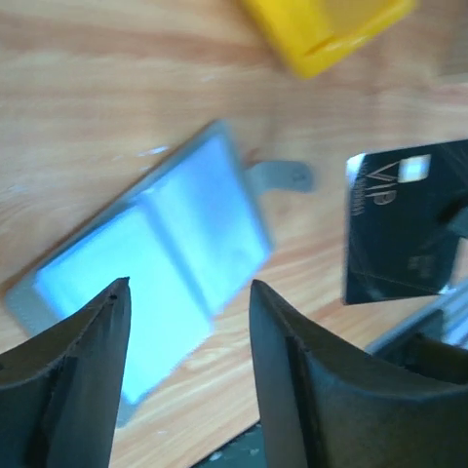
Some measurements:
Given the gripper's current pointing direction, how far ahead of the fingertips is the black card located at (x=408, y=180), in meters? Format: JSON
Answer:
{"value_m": 0.048}
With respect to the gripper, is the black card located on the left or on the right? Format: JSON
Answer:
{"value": "right"}
